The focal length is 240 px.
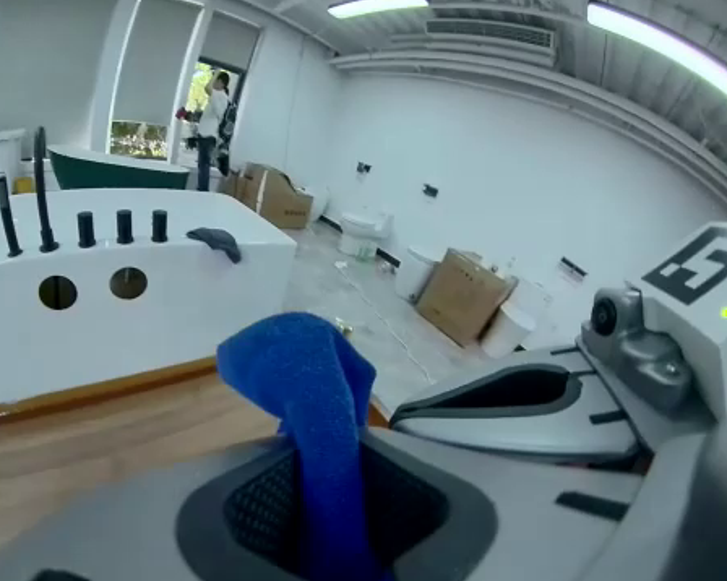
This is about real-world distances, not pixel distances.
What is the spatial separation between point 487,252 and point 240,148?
11.517 ft

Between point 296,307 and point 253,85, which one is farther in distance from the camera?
point 253,85

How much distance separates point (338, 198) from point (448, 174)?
5.630 feet

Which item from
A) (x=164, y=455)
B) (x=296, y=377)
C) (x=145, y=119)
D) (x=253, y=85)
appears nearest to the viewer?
(x=296, y=377)

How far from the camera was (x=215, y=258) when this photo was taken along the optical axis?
27.02 inches

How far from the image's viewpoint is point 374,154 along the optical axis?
3.368 m

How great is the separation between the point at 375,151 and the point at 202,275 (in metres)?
3.383

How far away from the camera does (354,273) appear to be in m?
2.508

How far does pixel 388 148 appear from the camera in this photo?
3234 mm

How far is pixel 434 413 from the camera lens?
0.363ft

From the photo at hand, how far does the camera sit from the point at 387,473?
67mm

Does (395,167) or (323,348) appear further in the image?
(395,167)

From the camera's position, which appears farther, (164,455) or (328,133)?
(328,133)

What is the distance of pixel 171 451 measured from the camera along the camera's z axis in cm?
12.7

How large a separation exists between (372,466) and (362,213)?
3.280 meters

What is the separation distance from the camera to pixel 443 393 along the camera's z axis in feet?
0.407

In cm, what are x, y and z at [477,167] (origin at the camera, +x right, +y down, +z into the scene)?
(130.9, -138.2, 258.1)

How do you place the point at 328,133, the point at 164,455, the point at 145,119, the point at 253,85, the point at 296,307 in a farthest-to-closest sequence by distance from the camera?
the point at 328,133
the point at 253,85
the point at 145,119
the point at 296,307
the point at 164,455

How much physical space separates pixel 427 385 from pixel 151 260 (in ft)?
4.973

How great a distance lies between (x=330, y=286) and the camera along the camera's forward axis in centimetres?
206.7

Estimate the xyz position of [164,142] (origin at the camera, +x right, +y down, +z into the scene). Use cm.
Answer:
(-256.7, -208.0, 240.7)

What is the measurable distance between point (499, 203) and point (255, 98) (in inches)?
134.10

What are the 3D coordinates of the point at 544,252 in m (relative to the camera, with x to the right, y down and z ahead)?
(1.837, -0.404, 2.263)
